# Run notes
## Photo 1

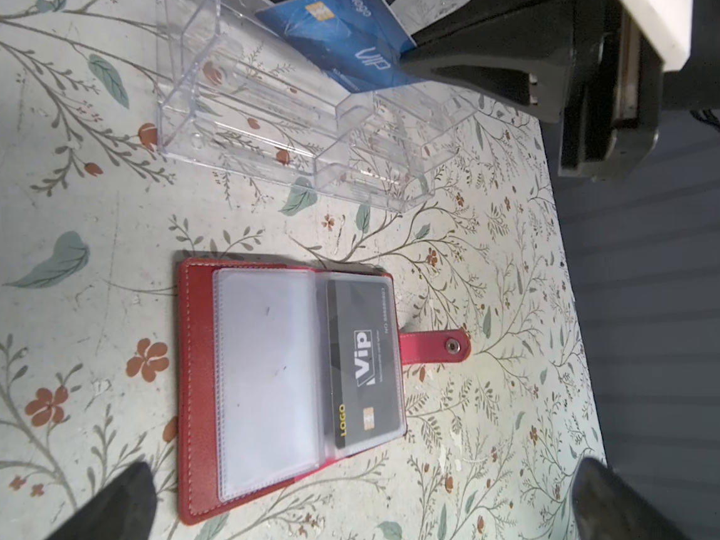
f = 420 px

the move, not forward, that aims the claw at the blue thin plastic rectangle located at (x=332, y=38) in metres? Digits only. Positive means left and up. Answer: [0.013, 0.079]
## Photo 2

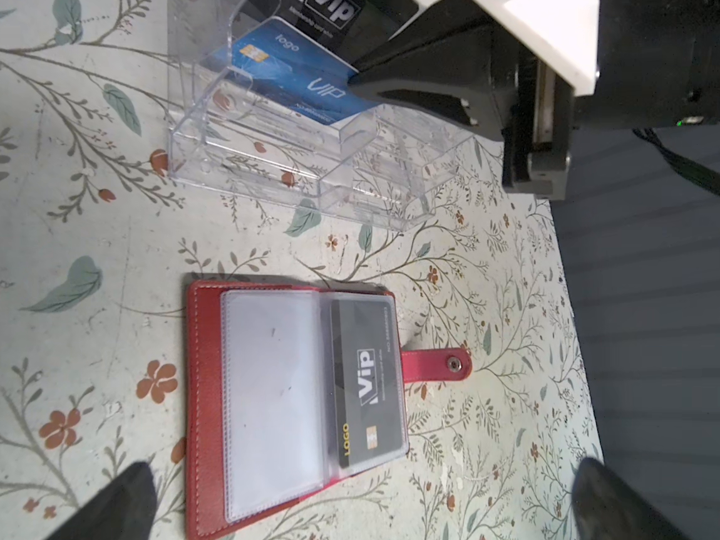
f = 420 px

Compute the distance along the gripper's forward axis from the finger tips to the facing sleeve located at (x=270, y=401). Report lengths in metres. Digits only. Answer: 0.089
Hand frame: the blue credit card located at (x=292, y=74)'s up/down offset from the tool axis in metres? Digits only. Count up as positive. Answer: 0.062
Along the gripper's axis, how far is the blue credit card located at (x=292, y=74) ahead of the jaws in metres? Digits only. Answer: 0.166
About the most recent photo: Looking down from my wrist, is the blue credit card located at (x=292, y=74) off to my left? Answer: Yes
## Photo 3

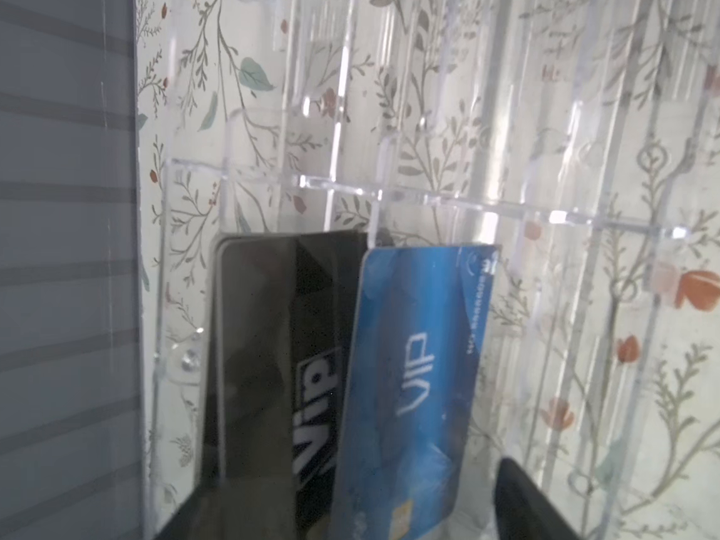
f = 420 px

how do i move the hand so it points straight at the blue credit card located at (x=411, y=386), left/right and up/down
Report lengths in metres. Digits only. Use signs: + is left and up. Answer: [-0.013, 0.007]
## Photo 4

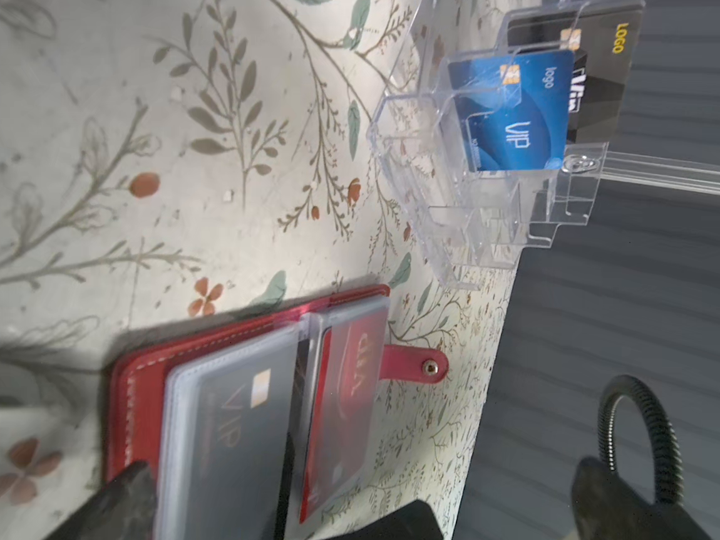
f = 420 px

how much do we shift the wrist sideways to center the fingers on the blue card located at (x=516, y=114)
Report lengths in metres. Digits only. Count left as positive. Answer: -0.079
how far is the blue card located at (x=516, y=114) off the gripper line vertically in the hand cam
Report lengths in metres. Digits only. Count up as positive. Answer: 0.045
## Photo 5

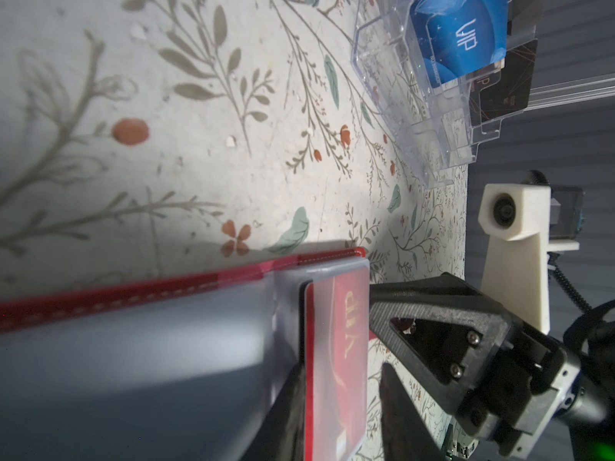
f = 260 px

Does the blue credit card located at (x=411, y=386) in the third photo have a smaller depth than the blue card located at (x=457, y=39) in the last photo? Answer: Yes
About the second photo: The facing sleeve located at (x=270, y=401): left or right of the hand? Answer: left
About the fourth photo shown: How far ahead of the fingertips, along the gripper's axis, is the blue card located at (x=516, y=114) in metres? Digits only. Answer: 0.157
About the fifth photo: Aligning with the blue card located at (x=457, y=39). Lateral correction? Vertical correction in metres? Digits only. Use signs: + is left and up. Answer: [-0.080, 0.118]
